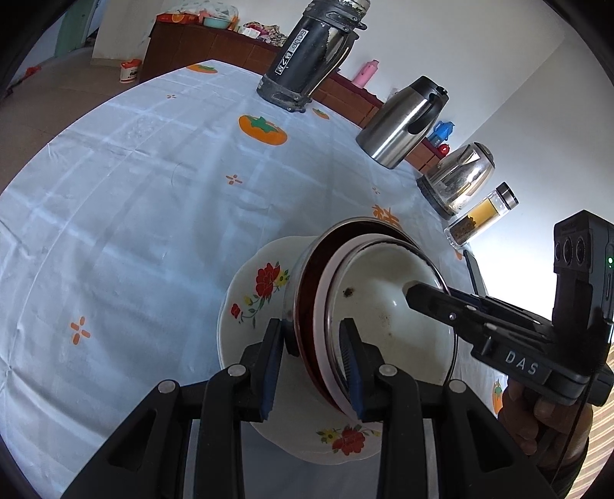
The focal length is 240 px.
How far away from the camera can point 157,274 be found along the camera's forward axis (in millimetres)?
154

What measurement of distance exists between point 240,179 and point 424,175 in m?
0.580

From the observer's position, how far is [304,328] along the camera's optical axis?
0.099 meters

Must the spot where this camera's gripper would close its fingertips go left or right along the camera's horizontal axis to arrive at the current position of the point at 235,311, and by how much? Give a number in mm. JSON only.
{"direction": "left", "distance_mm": 44}

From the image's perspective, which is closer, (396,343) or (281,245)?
(396,343)

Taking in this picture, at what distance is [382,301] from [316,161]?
0.287m

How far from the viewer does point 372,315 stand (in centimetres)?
15.7

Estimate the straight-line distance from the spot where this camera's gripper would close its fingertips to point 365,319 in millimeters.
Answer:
46

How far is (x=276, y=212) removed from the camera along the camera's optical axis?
254 mm

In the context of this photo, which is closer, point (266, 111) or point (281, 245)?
point (281, 245)

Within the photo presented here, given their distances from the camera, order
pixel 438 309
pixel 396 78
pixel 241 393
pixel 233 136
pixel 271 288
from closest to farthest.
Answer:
pixel 241 393 < pixel 438 309 < pixel 271 288 < pixel 233 136 < pixel 396 78

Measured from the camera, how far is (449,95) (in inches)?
67.66

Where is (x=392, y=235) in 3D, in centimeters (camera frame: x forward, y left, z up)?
(14.3, -5.2, 1.8)

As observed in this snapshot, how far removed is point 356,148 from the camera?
0.504m

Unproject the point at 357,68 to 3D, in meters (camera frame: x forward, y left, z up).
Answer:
(1.712, -0.471, 1.944)

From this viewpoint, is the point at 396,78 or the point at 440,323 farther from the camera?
the point at 396,78

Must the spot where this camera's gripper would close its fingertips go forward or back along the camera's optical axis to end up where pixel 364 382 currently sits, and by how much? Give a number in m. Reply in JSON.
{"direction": "back", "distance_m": 0.058}

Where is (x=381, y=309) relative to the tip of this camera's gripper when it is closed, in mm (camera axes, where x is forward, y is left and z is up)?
(29, -51, 3)

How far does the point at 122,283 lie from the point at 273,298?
118 mm

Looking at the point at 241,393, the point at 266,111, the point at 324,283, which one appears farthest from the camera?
the point at 266,111

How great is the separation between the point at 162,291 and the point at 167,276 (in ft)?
0.044

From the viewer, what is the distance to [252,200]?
244mm

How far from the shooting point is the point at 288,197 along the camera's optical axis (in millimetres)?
276

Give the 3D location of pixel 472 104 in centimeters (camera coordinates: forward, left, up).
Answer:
(170.7, -183.0, 179.2)

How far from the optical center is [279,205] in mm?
262

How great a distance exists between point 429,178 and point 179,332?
69.7 centimetres

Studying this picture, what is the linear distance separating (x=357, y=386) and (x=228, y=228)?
0.182 m
